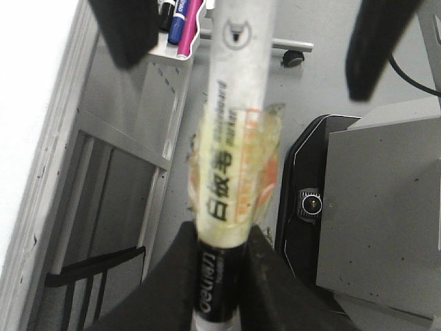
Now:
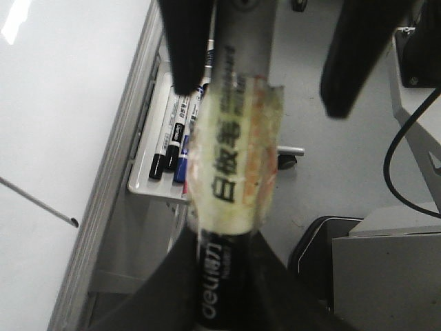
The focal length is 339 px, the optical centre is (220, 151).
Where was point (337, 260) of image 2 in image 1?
[332, 151]
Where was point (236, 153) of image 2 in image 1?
moved
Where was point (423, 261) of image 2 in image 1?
[414, 143]
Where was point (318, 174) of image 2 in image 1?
[325, 73]
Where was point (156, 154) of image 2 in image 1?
hidden
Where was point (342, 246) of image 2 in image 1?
[338, 138]
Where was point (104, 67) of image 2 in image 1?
out of view
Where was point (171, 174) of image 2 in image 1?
[166, 35]
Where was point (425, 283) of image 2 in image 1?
[412, 164]
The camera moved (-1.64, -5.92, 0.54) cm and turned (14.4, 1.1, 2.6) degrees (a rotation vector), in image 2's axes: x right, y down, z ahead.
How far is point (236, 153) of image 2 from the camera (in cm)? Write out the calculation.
Same point in image 1: it moved, so can't triangulate
Depth by eye ≈ 8.5 cm
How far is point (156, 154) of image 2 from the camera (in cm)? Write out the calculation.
Same point in image 1: hidden, so can't triangulate
Depth by eye ≈ 43.2 cm
